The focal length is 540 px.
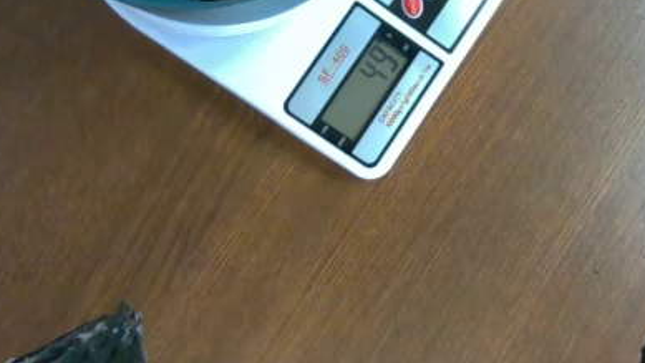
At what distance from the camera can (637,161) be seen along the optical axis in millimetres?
276

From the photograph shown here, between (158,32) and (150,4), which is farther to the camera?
(158,32)

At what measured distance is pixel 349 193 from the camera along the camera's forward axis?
0.955ft

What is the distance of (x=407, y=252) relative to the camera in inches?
11.25

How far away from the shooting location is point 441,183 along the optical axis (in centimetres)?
28.6

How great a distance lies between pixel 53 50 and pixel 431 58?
20.5 cm

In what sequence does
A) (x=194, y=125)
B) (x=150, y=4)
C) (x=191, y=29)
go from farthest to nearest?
(x=194, y=125)
(x=191, y=29)
(x=150, y=4)

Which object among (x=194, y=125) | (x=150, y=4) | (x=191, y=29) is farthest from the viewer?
(x=194, y=125)

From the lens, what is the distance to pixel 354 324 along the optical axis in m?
0.286

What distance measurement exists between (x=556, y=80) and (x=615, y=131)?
44 millimetres

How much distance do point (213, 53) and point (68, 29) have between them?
9.2cm

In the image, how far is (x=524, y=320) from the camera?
0.910ft

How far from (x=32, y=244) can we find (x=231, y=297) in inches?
4.24

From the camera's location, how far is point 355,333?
28.6cm

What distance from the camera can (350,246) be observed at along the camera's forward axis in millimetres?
289

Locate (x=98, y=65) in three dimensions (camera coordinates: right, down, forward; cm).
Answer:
(-12.0, -6.3, 31.0)

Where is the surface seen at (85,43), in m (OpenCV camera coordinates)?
(-0.128, -0.076, 0.311)

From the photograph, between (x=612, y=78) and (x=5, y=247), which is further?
(x=5, y=247)

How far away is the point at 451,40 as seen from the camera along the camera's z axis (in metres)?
0.275

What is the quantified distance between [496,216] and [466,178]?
0.086ft

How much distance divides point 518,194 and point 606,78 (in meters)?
0.084

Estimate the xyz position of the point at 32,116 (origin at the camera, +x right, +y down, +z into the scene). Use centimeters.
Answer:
(-15.3, -3.5, 31.1)

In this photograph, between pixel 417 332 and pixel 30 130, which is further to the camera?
pixel 30 130
